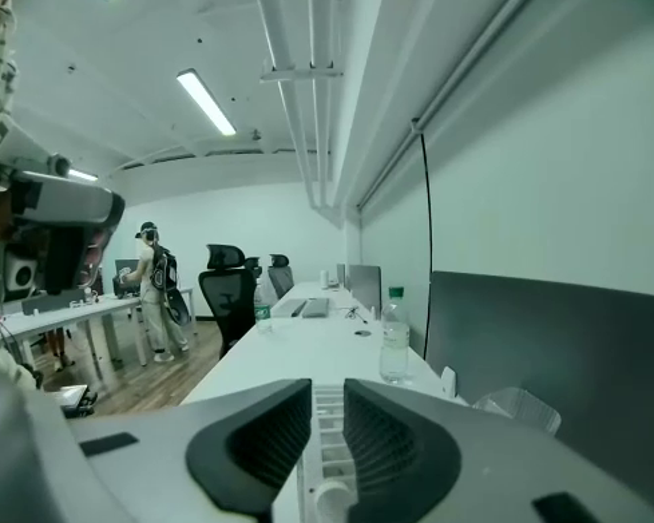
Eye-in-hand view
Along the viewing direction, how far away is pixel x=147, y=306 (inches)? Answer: 75.1
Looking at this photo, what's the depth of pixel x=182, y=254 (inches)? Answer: 135.9
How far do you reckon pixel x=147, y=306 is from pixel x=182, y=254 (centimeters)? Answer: 180.7
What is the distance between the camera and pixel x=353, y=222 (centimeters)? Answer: 280.8
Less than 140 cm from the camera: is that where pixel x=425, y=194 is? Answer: Yes.
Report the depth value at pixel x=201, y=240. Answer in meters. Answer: 3.502
